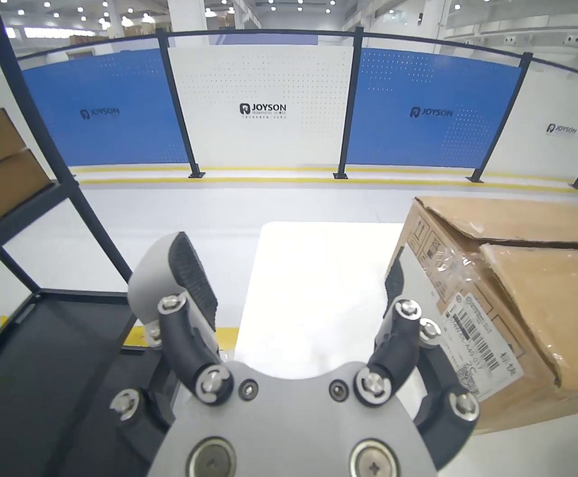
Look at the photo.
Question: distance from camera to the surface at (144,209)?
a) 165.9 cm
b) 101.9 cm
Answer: a

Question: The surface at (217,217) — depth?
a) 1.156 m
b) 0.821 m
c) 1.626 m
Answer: c

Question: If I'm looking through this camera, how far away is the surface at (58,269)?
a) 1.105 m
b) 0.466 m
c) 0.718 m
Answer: a

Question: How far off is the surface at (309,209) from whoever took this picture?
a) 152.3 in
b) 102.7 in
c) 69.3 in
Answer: c

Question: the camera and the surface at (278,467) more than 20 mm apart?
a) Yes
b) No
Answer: a

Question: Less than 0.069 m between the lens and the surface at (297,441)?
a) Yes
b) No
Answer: a

